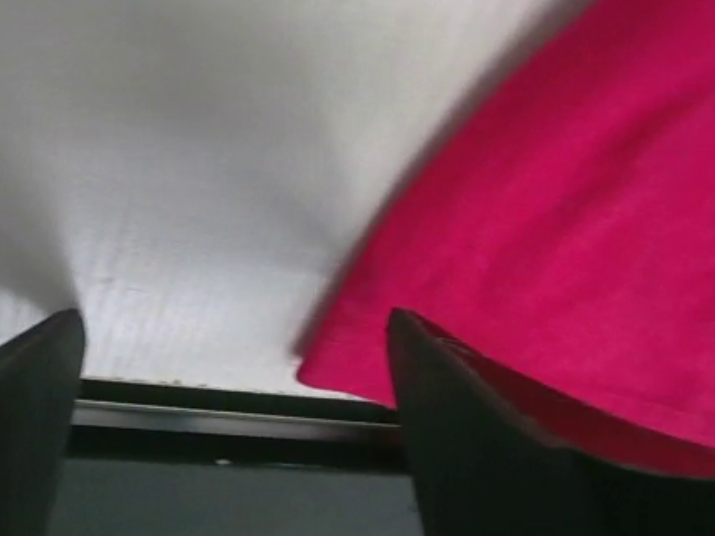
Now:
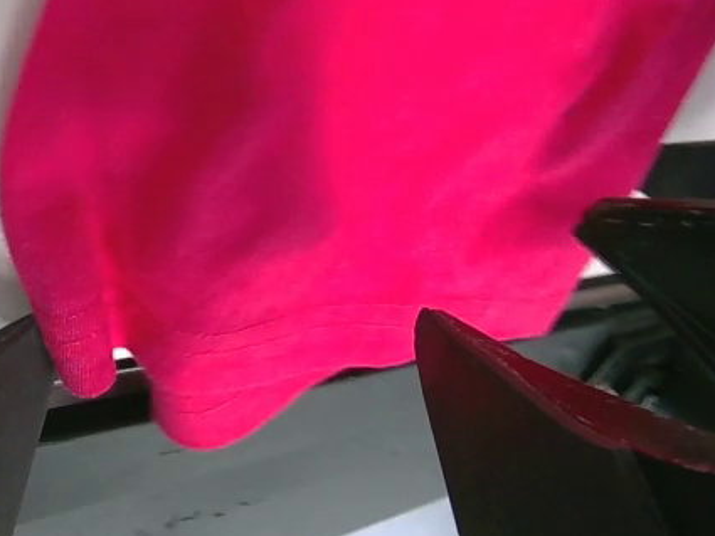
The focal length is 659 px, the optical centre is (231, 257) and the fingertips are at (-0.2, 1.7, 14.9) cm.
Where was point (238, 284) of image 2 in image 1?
[548, 336]
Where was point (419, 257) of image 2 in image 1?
[701, 369]
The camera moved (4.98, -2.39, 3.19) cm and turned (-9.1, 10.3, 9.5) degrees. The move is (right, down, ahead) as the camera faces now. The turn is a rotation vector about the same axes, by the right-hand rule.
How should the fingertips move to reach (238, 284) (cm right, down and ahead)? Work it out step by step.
Same point in image 1: (548, 336)
Lens distortion: small
Corrected for the turn = (548, 336) rotated by (9.1, -10.3, -9.5) degrees = (412, 189)
Shift in x = 412 - 238 = 174 px
Pixels from centre = 412 - 231 = 181 px
Depth = (focal length * move right - pixels from centre * move ahead) / shift = (659 * 4.98 - 181 * 3.19) / 174 = (3281.82 - 577.39) / 174 = 2704.43 / 174 = 15.5 cm
Right of the camera = (x - centre x) * depth / focal length = (238 - 231) * 15.5 / 659 = 0.2 cm
Down from the camera = (y - centre y) * depth / focal length = (284 - 257) * 15.5 / 659 = 0.6 cm
From the fingertips = (right, down, depth) - fingertips = (0.2, 0.6, 15.5) - (-0.2, 1.7, 14.9) = (0.4, -1.1, 0.6) cm
Between the fingers? maybe
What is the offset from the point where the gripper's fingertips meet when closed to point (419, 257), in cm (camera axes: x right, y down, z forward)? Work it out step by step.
Same point in image 1: (701, 369)
Lens distortion: small
Corrected for the turn = (701, 369) rotated by (9.1, -10.3, -9.5) degrees = (542, 196)
Shift in x = 542 - 419 = 123 px
Pixels from centre = 542 - 231 = 311 px
Depth = (focal length * move right - pixels from centre * move ahead) / shift = (659 * 4.98 - 311 * 3.19) / 123 = (3281.82 - 992.09) / 123 = 2289.73 / 123 = 18.6 cm
Right of the camera = (x - centre x) * depth / focal length = (419 - 231) * 18.6 / 659 = 5.3 cm
Down from the camera = (y - centre y) * depth / focal length = (257 - 257) * 18.6 / 659 = 0.0 cm
From the fingertips = (right, down, depth) - fingertips = (5.3, 0.0, 18.6) - (-0.2, 1.7, 14.9) = (5.5, -1.7, 3.7) cm
Between the fingers? no
